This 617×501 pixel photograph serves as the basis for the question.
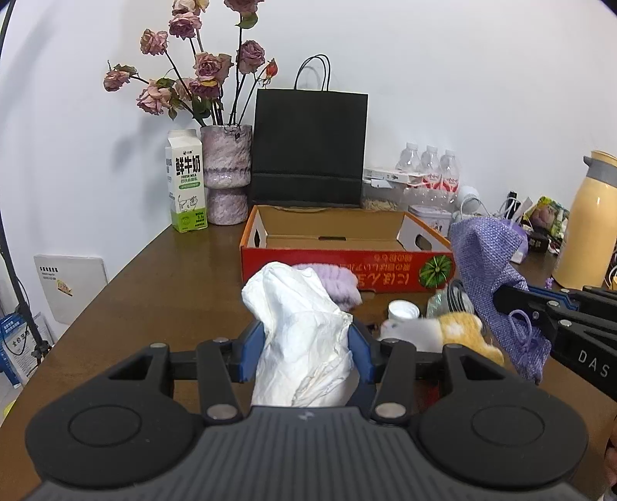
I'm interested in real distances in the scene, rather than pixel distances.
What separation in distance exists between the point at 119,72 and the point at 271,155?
0.423 metres

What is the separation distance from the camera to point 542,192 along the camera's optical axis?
2.533ft

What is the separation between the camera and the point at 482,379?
0.244 ft

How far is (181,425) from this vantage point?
51mm

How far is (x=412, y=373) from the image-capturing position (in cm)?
7.7

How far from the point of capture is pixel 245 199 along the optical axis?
2.228ft

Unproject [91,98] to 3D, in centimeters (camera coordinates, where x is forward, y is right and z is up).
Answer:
(59.7, -66.5, 49.0)

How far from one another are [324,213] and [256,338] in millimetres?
487

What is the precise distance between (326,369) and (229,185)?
0.574 meters

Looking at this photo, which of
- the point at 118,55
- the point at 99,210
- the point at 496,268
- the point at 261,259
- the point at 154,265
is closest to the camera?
the point at 496,268

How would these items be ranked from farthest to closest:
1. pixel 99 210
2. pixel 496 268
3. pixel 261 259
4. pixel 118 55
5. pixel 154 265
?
pixel 99 210 → pixel 118 55 → pixel 154 265 → pixel 261 259 → pixel 496 268

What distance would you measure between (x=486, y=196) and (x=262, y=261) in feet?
2.557

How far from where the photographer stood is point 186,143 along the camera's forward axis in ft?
1.834

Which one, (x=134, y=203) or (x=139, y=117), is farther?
(x=134, y=203)

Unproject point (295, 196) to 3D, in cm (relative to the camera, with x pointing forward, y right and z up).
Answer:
(65.8, -2.6, 14.0)

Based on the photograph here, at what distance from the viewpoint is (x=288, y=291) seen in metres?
0.156

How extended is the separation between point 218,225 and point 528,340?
2.155 feet

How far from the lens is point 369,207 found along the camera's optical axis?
0.680 meters

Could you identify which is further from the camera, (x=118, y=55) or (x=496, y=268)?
(x=118, y=55)

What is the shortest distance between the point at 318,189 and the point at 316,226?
10.5 cm

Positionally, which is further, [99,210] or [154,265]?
[99,210]

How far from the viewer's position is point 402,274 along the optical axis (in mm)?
406

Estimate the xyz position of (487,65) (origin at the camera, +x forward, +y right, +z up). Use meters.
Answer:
(0.604, 0.553, 0.589)
